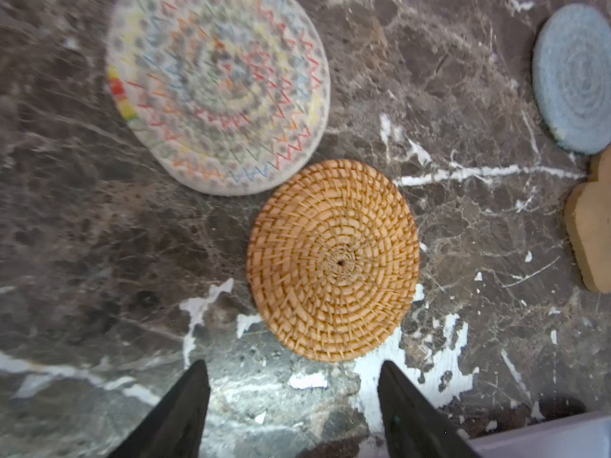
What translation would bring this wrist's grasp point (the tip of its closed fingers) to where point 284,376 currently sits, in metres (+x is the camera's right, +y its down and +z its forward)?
(-0.006, 0.025, 0.047)

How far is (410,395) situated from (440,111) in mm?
164

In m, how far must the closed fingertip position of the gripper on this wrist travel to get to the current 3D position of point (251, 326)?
0.047

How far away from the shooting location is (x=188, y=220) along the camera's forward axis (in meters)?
0.123

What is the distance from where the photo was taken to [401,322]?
0.168 metres

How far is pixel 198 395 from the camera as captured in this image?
0.269ft

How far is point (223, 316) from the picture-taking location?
0.129m

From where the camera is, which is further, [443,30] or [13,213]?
[443,30]

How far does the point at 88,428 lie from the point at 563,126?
0.346 metres

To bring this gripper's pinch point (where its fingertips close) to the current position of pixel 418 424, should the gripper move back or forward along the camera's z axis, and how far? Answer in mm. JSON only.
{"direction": "back", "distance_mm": 27}

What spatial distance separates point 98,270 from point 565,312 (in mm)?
327

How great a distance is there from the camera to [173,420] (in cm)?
6.7

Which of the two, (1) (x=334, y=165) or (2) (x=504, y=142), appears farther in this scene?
(2) (x=504, y=142)

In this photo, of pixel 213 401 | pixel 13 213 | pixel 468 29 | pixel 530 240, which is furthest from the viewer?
pixel 530 240

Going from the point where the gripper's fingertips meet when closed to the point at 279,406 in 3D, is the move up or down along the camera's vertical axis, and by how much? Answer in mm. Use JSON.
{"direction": "down", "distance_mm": 40}

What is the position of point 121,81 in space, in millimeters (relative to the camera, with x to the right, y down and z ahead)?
(-80, -60, 107)

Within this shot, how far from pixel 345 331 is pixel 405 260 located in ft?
0.177

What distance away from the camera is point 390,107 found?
0.161 metres

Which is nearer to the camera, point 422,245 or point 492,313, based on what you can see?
point 422,245

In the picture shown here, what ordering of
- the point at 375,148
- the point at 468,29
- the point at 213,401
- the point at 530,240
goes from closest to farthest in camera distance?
the point at 213,401 → the point at 375,148 → the point at 468,29 → the point at 530,240

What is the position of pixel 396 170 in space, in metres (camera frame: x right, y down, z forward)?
(0.056, -0.034, 0.164)

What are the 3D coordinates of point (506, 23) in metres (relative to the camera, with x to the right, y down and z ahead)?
(0.146, -0.140, 0.195)

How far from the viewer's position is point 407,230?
16.1 centimetres

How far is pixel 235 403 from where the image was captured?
0.433 feet

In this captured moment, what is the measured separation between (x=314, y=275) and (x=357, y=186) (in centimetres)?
5.3

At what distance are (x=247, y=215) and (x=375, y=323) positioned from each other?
0.095m

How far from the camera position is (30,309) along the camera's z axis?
4.01 inches
